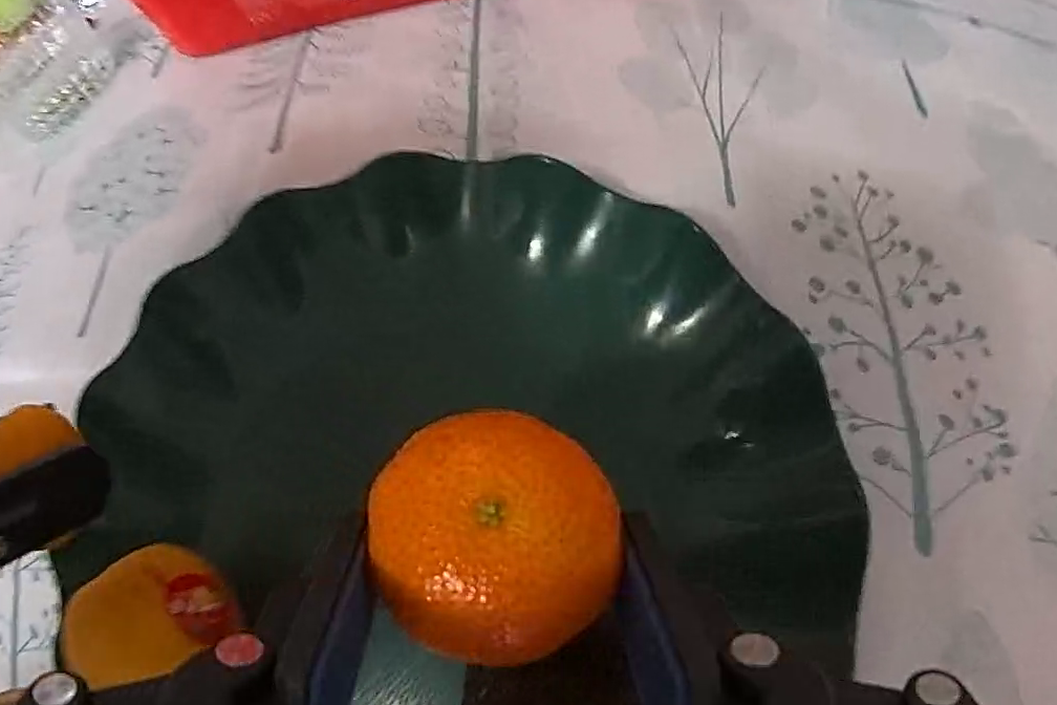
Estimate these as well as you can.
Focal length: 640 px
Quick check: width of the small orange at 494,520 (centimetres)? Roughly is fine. around 4 cm
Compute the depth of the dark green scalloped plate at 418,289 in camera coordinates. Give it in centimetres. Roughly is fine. around 20 cm
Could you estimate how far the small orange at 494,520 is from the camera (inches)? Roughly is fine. around 4 in
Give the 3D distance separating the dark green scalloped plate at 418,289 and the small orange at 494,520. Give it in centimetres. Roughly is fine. around 11 cm
